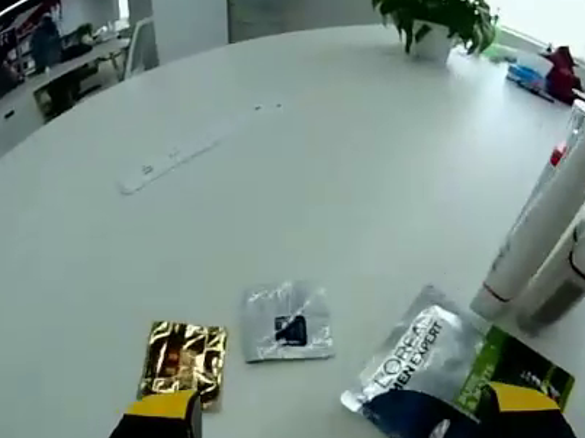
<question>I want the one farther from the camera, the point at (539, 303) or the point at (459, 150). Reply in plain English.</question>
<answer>Depth comparison of the point at (539, 303) and the point at (459, 150): the farther is the point at (459, 150).</answer>
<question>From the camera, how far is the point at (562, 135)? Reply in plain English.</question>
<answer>In camera coordinates, the point at (562, 135) has a depth of 0.473 meters.</answer>
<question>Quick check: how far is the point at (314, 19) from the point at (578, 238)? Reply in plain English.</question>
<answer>The point at (314, 19) and the point at (578, 238) sit about 3.043 meters from each other.</answer>
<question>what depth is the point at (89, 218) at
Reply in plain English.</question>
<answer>The camera is separated from the point at (89, 218) by 0.311 meters.</answer>
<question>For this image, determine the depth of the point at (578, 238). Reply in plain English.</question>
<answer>Seen from the camera, the point at (578, 238) lies at a depth of 0.133 meters.</answer>
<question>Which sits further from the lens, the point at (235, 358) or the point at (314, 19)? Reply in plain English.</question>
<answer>In this photo, of the point at (314, 19) and the point at (235, 358), the more distant one is the point at (314, 19).</answer>
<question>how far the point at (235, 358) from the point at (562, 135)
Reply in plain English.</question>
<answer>The segment joining the point at (235, 358) and the point at (562, 135) has a length of 0.755 meters.</answer>
